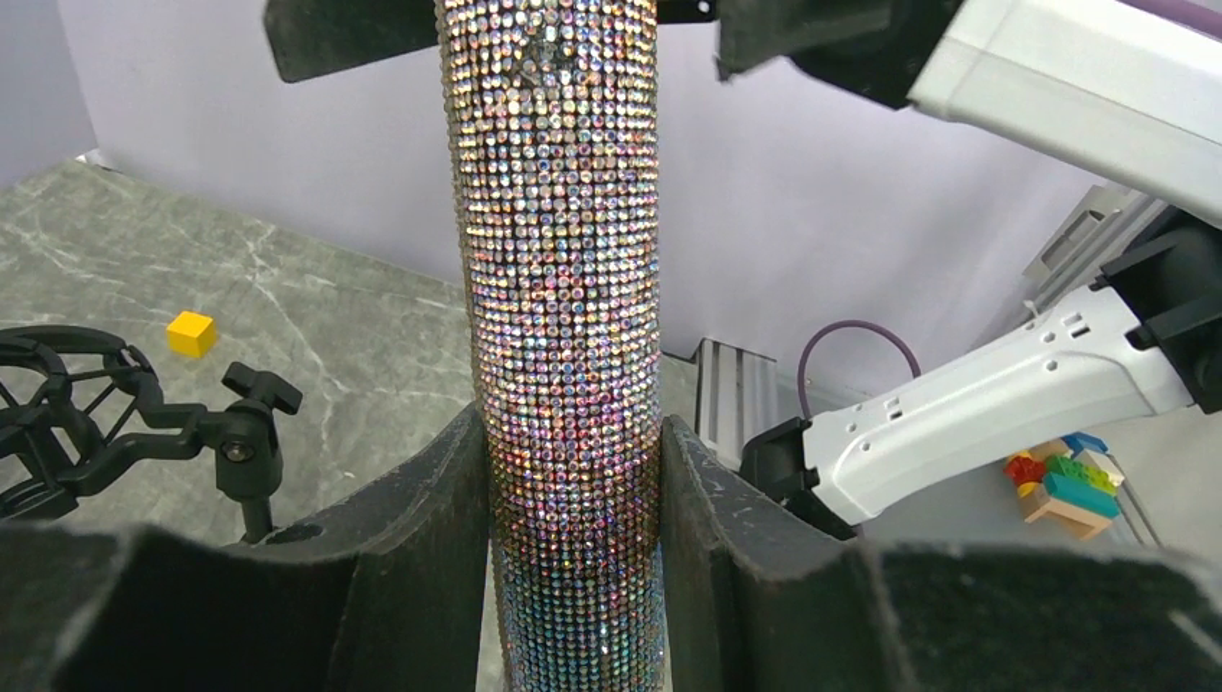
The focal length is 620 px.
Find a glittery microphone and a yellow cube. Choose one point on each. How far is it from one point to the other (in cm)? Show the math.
Glittery microphone: at (549, 82), depth ≈ 9.6 cm
Yellow cube: at (192, 327), depth ≈ 50.9 cm
Gap in the image plane ≈ 33.6 cm
Depth gap = 50.9 − 9.6 = 41.3 cm
Straight-line distance = √(gap in the image plane² + depth gap²) = √(33.6² + 41.3²) = 53.2 cm
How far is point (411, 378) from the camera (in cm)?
57.1
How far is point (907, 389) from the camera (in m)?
0.392
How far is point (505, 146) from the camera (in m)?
0.100
